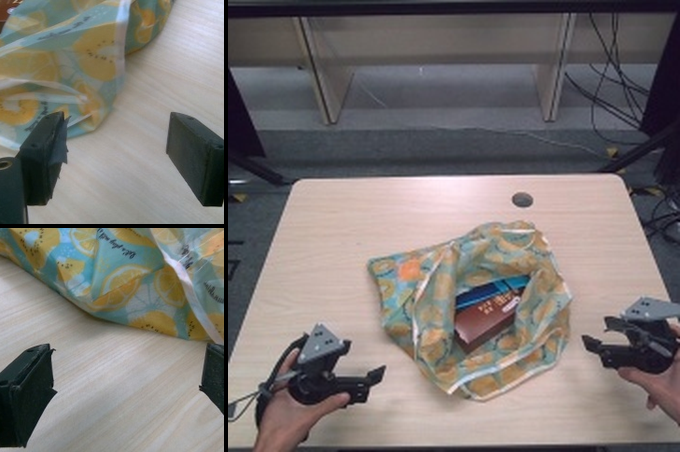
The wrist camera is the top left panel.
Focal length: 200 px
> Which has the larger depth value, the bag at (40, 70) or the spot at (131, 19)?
That would be the spot at (131, 19).
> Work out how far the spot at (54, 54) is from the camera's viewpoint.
Roughly 14.6 centimeters.
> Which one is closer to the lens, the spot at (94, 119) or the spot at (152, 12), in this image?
The spot at (94, 119) is closest.
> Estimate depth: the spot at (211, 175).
It's 7.2 centimeters away.
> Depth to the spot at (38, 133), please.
About 7.7 centimeters.
